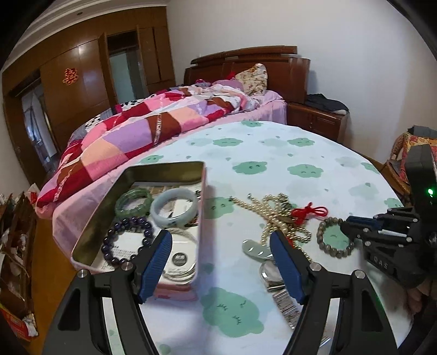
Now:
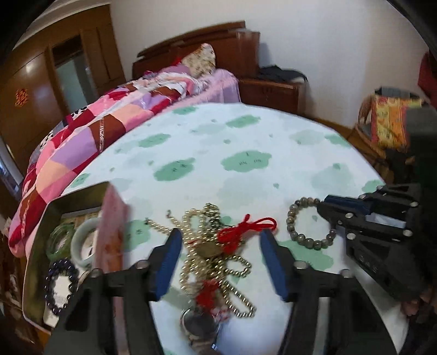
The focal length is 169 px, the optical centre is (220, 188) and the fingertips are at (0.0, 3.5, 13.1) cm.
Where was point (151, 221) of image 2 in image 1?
[236, 198]
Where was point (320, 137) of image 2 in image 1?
[358, 163]
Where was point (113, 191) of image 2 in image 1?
[205, 170]
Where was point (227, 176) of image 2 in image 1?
[293, 178]
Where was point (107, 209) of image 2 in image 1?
[204, 181]
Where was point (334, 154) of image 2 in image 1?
[367, 176]
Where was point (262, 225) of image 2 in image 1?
[318, 211]
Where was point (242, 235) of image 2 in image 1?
[306, 215]
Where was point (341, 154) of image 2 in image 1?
[372, 177]
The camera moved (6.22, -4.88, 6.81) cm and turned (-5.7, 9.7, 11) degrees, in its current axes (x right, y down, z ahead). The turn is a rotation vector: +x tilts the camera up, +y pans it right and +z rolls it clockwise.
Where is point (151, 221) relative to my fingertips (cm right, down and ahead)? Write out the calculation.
Match in image 1: (236, 198)
Lens distortion: too large to triangulate
Estimated depth ≈ 18.9 cm
Right of the camera ≈ -8.3 cm
Down from the camera ≈ 4.0 cm
Offset = (right, down, depth) - fingertips = (-8.3, 4.0, 18.9) - (0.0, 3.5, 13.1) = (-8.3, 0.5, 5.8) cm
Would closing now pinch that exact spot? no
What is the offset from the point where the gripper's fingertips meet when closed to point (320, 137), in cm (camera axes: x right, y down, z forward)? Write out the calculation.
Match in image 1: (358, 163)
Lens distortion: too large to triangulate
Estimated depth ≈ 24.9 cm
Right of the camera ≈ 17.7 cm
Down from the camera ≈ -9.0 cm
Offset = (right, down, depth) - fingertips = (17.7, -9.0, 24.9) - (0.0, 3.5, 13.1) = (17.7, -12.5, 11.8) cm
Would closing now pinch that exact spot? no
